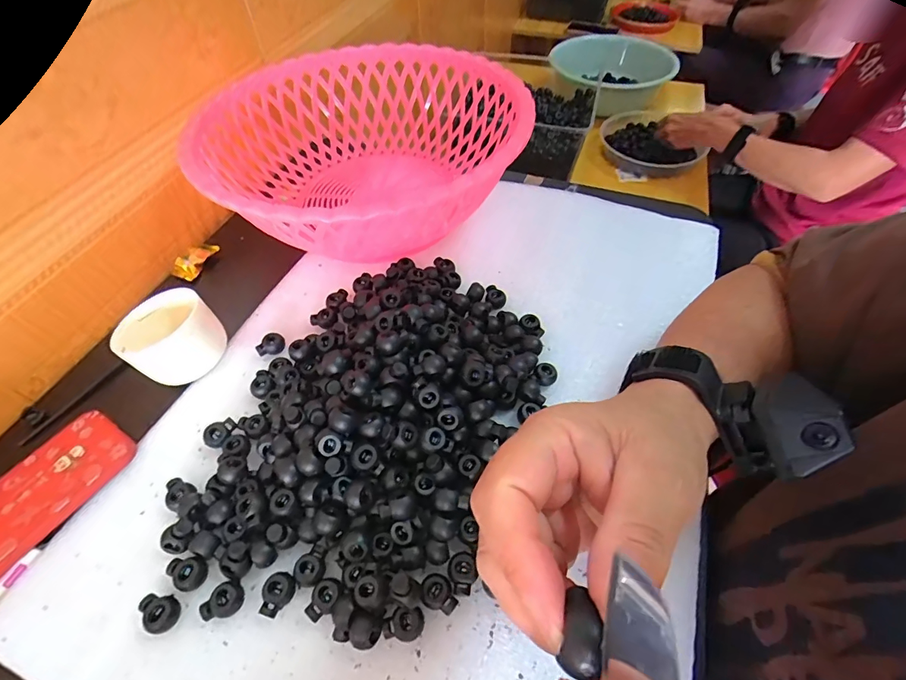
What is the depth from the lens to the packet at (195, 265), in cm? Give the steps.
Edge pixels: (206, 243), (178, 278)
True span across the view ≈ 4.4 cm
Span in pixels = sqrt((206 - 178)^2 + (278 - 243)^2) = 45 px
Focal length ≈ 440 px
Depth = focal length * true span / span in pixels = 440 * 4.4 / 45 = 43.0 cm
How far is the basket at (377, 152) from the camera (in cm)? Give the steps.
Edge pixels: (176, 148), (525, 148)
True span across the view ≈ 34.7 cm
Span in pixels = 525 - 176 = 349 px
Depth = focal length * true span / span in pixels = 440 * 34.7 / 349 = 43.7 cm
